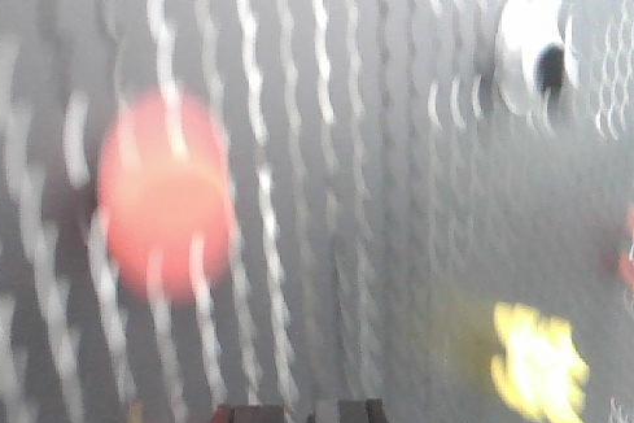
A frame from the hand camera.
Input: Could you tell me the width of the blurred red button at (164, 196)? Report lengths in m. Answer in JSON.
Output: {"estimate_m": 0.037}
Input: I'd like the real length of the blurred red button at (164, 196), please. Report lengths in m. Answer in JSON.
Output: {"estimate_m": 0.064}
